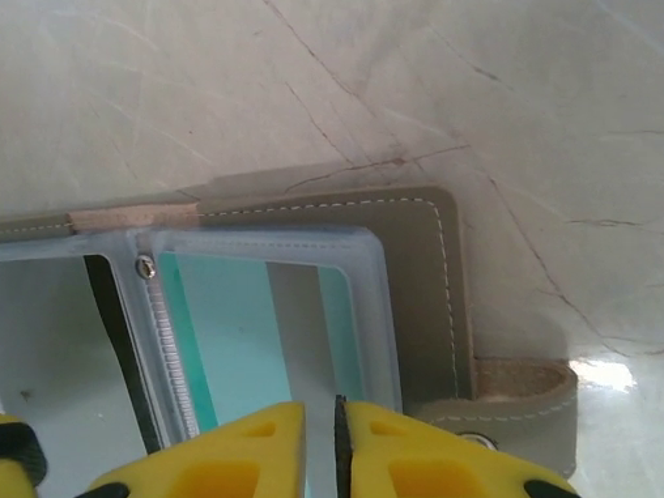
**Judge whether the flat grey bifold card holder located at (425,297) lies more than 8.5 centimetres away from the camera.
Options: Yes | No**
Yes

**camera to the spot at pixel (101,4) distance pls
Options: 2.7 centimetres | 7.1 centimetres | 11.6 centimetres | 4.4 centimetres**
11.6 centimetres

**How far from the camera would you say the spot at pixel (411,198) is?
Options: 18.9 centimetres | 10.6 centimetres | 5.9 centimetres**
10.6 centimetres

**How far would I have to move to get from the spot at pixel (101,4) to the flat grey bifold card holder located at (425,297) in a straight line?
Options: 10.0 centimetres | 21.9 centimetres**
10.0 centimetres

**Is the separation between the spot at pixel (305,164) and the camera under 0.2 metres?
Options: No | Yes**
Yes

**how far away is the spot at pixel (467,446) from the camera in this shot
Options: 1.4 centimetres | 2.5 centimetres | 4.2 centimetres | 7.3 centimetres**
7.3 centimetres

